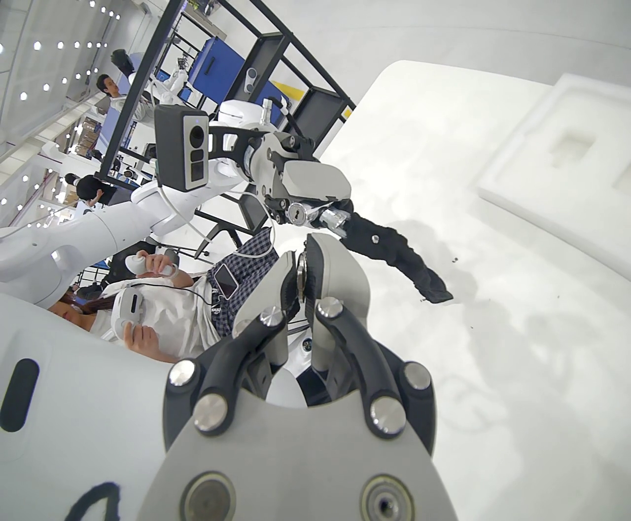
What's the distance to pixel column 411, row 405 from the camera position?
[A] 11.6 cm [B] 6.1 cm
B
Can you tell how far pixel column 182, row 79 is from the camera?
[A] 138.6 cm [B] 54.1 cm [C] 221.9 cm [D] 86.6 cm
C
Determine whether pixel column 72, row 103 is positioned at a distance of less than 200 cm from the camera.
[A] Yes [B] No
B
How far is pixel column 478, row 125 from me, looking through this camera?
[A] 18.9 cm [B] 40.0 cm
B
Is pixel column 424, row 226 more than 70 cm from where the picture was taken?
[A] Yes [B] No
B
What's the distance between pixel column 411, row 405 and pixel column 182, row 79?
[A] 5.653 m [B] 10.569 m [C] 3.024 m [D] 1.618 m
C
